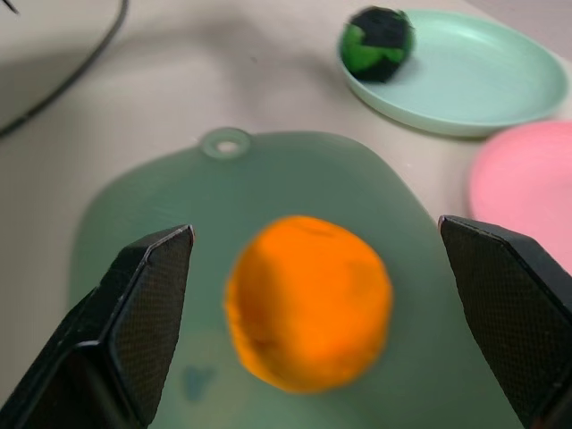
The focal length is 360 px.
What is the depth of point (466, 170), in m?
0.251
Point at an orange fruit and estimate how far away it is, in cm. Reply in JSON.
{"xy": [308, 299], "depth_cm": 13.0}
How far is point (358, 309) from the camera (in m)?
0.135
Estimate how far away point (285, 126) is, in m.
0.283
